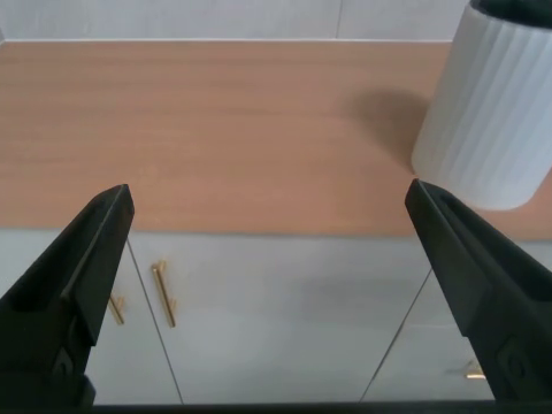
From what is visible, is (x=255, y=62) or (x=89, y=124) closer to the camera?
(x=89, y=124)

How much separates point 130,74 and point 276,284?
495 mm

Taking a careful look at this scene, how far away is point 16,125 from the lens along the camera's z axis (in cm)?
55.5

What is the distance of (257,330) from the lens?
624 mm

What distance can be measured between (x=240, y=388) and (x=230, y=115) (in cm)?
65.6

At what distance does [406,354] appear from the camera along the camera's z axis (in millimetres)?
731

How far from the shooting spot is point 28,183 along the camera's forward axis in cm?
46.2

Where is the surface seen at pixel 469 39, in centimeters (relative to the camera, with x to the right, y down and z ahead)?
(18.5, -16.1, 37.4)

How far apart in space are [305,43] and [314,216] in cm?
54.7

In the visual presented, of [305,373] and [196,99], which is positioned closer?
[196,99]

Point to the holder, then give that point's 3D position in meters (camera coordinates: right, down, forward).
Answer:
(504, 98), at (0.214, -0.103, 0.371)

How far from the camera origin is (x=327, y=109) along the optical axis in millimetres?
622

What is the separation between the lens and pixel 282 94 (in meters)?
0.653

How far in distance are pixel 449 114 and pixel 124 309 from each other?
1.693ft

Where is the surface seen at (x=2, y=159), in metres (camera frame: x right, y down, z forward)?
(-0.391, -0.069, 0.496)

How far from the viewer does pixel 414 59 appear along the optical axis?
0.790 meters

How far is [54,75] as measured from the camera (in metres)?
0.686

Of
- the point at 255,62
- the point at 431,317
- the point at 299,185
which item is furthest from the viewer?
the point at 255,62
